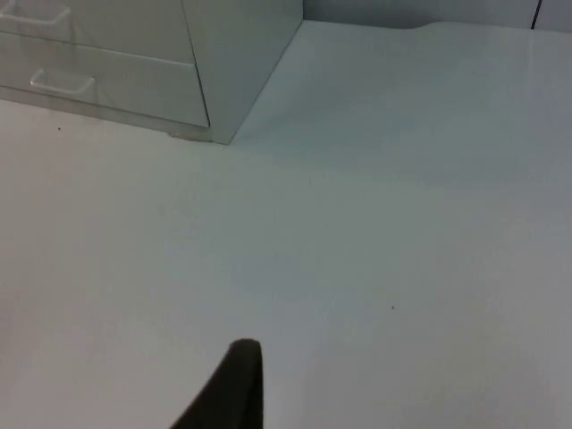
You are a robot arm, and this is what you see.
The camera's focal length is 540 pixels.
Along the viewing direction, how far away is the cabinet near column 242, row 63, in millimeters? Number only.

575

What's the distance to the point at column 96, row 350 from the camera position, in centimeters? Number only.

43.8

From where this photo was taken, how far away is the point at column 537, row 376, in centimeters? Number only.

40.2

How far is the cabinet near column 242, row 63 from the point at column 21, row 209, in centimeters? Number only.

26.9

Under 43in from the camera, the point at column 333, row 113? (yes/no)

Yes.

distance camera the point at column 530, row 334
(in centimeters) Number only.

42.3

